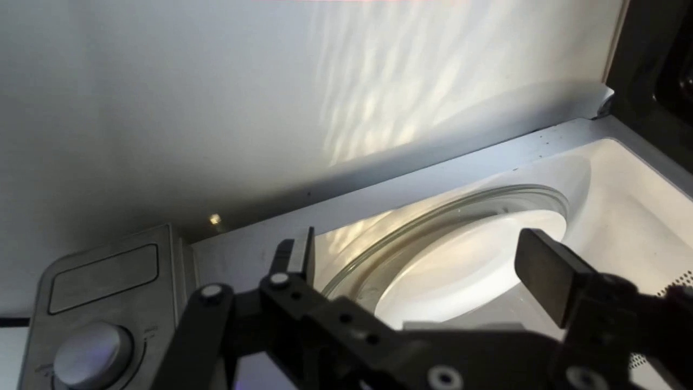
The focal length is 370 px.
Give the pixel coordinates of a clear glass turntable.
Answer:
[400, 245]

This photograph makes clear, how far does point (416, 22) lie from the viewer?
0.695 feet

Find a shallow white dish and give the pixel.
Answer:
(460, 265)

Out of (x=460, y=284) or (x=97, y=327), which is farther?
(x=460, y=284)

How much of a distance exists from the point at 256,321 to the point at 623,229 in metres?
0.359

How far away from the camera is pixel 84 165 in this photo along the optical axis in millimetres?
203

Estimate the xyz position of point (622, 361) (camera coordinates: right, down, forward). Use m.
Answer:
(0.055, 0.033, 0.076)

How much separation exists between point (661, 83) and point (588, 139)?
0.058m

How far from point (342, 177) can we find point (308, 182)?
28mm

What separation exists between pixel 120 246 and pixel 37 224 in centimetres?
4.7

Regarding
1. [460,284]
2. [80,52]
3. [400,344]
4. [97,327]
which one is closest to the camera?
[400,344]

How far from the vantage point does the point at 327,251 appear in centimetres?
27.4

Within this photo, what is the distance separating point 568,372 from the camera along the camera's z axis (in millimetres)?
71

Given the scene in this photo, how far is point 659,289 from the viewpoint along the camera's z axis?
12.72 inches

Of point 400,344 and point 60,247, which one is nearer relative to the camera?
point 400,344

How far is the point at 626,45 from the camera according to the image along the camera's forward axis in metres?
0.261

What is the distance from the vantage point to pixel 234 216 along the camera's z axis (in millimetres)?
276

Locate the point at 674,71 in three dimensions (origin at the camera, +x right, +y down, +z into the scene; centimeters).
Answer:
(21.7, -8.1, 24.9)

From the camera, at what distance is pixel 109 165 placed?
20.9 cm
